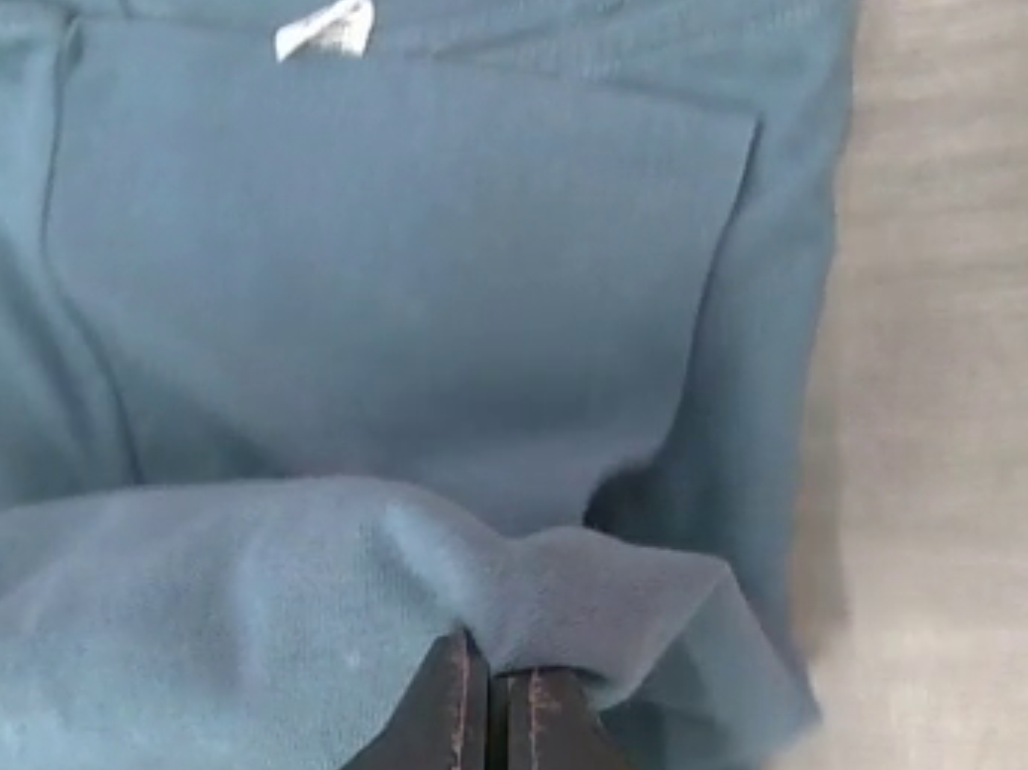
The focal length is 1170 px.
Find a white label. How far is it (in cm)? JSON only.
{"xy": [340, 28], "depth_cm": 28.9}
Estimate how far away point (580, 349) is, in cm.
27.1
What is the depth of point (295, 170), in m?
0.296
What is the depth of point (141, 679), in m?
0.170
